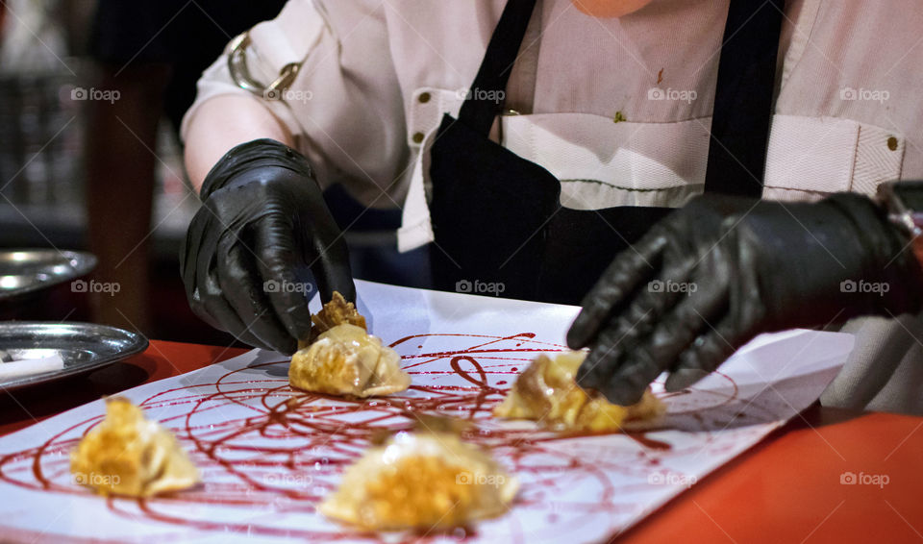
### longest dimension the fried dumpling located at 420,484
I need it in cm.
10.0

### How far should the jaws open to grab the black latex glove located at 262,247 in cm?
11.4

